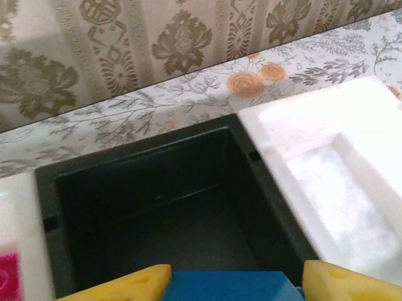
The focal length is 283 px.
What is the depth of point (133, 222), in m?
0.214
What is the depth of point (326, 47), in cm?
35.8
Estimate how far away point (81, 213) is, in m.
0.175
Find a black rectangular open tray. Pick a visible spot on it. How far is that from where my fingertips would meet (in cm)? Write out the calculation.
Where the fingertips would meet: at (239, 277), depth ≈ 9.4 cm
Black rectangular open tray: at (269, 211), depth ≈ 16.0 cm
Forward = object depth − fingertip depth = 16.0 − 9.4 = 6.6 cm
Right of the fingertips ≈ 1.8 cm
Down from the fingertips ≈ -1.3 cm
Straight-line distance = √(forward² + right² + down²) = √(6.6² + 1.8² + (-1.3)²) = 7.0 cm
